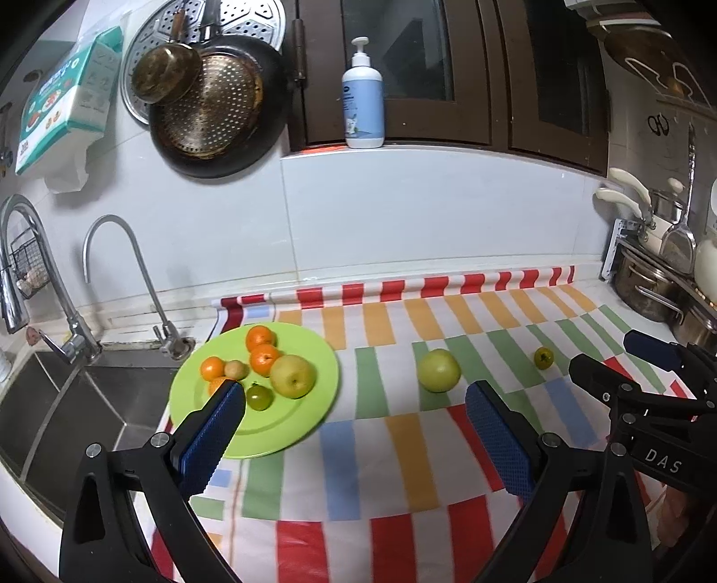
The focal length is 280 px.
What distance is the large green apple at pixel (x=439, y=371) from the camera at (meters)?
Estimated at 0.278 meters.

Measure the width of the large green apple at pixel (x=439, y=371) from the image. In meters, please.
Best guess: 0.049 meters.

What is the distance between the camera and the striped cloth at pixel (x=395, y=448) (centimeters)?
Around 24.3 centimeters.

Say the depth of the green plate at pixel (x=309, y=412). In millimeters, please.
Close to 270 millimeters.

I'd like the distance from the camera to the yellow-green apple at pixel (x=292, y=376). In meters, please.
It's 0.280 meters away.

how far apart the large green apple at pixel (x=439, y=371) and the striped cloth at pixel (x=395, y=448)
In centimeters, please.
That's roughly 9.4 centimeters.

